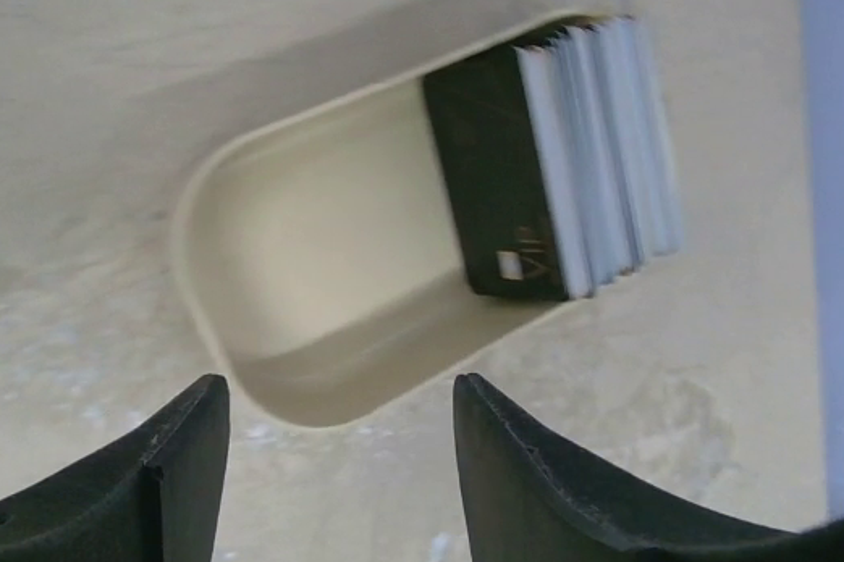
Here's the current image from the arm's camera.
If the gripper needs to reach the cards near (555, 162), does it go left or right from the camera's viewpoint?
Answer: Right.
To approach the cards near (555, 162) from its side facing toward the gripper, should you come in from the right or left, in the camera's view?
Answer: Left.
